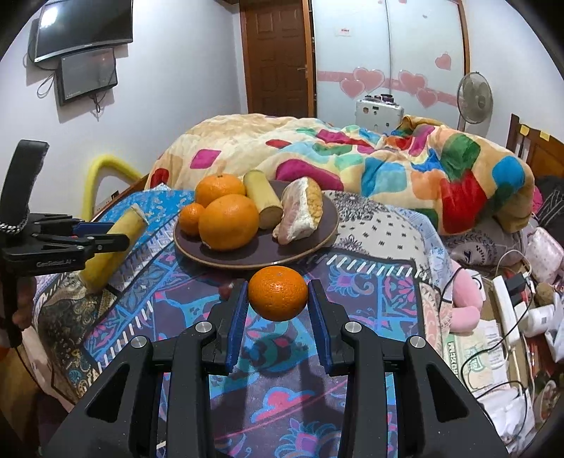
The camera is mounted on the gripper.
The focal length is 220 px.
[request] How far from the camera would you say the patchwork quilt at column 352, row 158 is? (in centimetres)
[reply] It's about 52.0cm away.
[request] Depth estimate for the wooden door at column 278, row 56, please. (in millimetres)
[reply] Roughly 1950mm.
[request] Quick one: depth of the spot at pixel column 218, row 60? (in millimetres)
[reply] Maybe 1780mm.
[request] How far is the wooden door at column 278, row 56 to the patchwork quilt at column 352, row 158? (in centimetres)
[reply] I'd say 238.0cm.
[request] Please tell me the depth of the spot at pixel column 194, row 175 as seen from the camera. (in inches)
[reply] About 23.0in.
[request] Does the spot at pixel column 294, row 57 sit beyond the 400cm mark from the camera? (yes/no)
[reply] No
